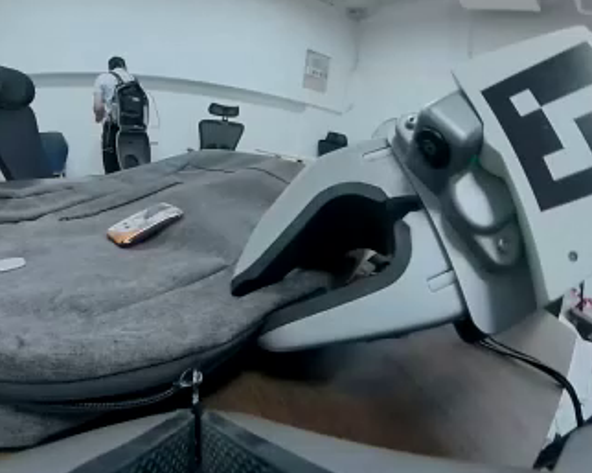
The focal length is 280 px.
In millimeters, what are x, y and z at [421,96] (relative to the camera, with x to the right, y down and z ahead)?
(1539, -1618, 3272)

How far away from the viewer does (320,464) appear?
0.064 metres

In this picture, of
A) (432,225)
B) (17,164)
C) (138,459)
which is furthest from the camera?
(17,164)

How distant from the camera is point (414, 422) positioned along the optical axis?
0.156 m

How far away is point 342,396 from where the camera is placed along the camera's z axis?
161 mm

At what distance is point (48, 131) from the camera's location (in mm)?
2116

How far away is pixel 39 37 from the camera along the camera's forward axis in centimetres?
173.3

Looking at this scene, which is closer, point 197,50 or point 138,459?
point 138,459

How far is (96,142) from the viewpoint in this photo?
8.110ft

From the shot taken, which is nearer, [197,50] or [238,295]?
[238,295]

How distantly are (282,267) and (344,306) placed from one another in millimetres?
42

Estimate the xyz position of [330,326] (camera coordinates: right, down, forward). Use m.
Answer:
(0.017, 0.041, 0.128)

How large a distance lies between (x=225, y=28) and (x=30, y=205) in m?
3.687

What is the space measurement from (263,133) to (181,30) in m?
1.637

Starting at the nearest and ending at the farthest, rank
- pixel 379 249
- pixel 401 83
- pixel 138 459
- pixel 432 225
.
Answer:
1. pixel 138 459
2. pixel 432 225
3. pixel 379 249
4. pixel 401 83

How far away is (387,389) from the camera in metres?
0.178

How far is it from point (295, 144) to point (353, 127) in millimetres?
896

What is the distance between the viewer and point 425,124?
0.381 ft

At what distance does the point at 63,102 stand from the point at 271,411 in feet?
11.254

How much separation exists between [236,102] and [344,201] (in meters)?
3.698

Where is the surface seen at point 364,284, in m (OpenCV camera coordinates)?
(0.033, 0.022, 0.134)

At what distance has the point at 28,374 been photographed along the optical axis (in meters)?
0.065

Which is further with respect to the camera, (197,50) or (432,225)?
(197,50)
